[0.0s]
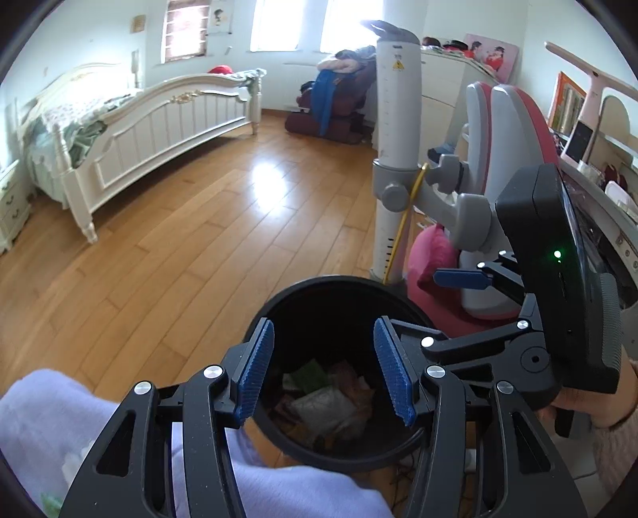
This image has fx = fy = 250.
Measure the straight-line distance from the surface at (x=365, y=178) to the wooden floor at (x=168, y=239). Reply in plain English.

The direct distance between the surface at (x=365, y=178) and the wooden floor at (x=168, y=239) works out to 4.2 feet.

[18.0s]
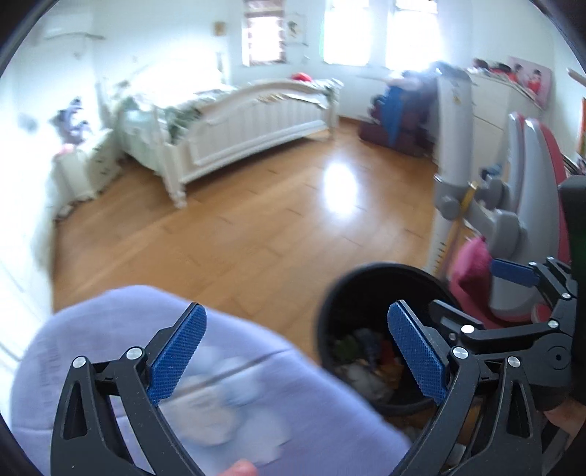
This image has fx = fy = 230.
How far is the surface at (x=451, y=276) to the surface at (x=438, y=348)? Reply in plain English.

A straight line from the surface at (x=451, y=276) to the surface at (x=438, y=348) would be 1.8 feet long.

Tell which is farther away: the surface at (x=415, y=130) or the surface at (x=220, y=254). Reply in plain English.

Of the two, the surface at (x=415, y=130) and the surface at (x=220, y=254), the farther is the surface at (x=415, y=130).

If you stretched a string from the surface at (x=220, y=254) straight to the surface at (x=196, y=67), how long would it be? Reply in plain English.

The vector from the surface at (x=220, y=254) to the surface at (x=196, y=67) has a length of 10.0 feet.

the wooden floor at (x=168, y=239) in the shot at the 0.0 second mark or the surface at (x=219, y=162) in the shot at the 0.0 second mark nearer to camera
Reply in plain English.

Out of the wooden floor at (x=168, y=239) in the shot at the 0.0 second mark and the surface at (x=219, y=162) in the shot at the 0.0 second mark, closest to the camera is the wooden floor at (x=168, y=239) in the shot at the 0.0 second mark.

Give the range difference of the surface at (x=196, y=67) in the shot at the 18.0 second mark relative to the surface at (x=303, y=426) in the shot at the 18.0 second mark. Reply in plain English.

Subtracting the depth of the surface at (x=303, y=426) in the shot at the 18.0 second mark from that of the surface at (x=196, y=67) in the shot at the 18.0 second mark gives 6.9 feet.

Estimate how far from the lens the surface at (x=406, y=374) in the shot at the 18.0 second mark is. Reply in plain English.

From where the picture was taken, the surface at (x=406, y=374) in the shot at the 18.0 second mark is about 1.4 feet away.

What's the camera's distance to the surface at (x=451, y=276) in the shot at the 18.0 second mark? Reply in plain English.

The camera sees the surface at (x=451, y=276) in the shot at the 18.0 second mark at a depth of 1.6 feet.

